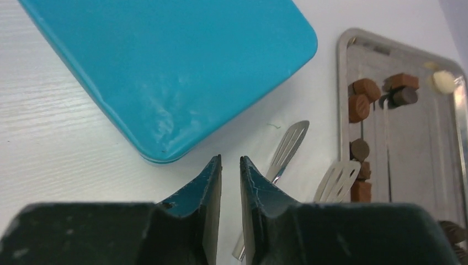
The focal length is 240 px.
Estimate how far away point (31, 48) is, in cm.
20.1
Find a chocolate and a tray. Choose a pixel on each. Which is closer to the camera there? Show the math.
Chocolate: pixel (358, 101), depth ≈ 29.3 cm
Tray: pixel (413, 133), depth ≈ 33.6 cm
Compare the depths: 29.3 < 33.6
Closer: chocolate
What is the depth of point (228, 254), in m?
0.226
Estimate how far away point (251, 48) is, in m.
0.193
